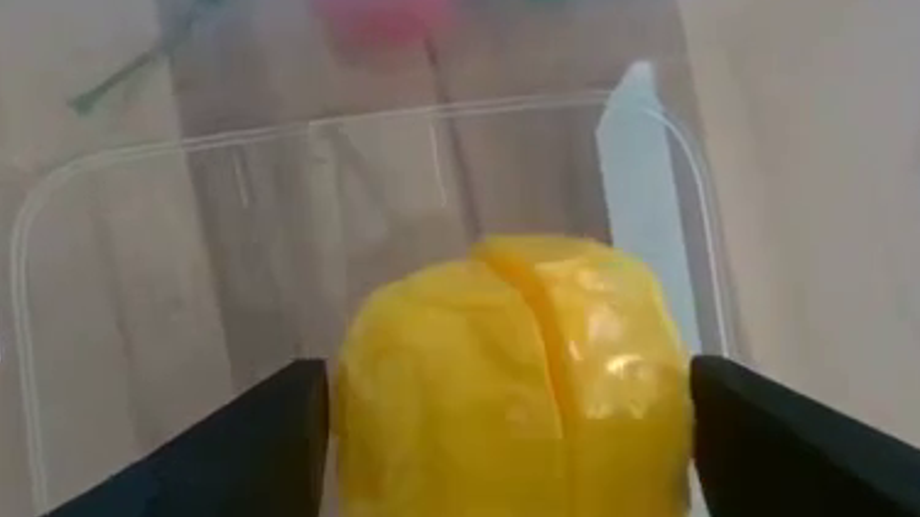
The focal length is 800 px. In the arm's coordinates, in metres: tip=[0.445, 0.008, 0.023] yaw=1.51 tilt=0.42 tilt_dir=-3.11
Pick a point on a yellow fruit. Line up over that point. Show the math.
Yellow fruit: pixel (513, 454)
Going straight down, the gripper lands at: (519, 390)
Offset right in the image ≈ -0.001 m
Offset up in the image ≈ -0.006 m
Image right, in the arm's axes = (cos(yaw), sin(yaw)) = (cos(1.51), sin(1.51)) = (0.061, 0.998)
Image up, in the arm's axes = (-sin(yaw), cos(yaw)) = (-0.998, 0.061)
Move = offset right × image right + offset up × image up = -0.001 × (0.061, 0.998) + (-0.006) × (-0.998, 0.061) = (0.006, -0.001) m
Target = tip + move = (0.445, 0.008) + (0.006, -0.001) = (0.451, 0.007) m
Distance to move = √(0.006² + (-0.001)²) = 0.006 m
Lined up before the move (within 0.02 m)? 0.006 < 0.02, so yes
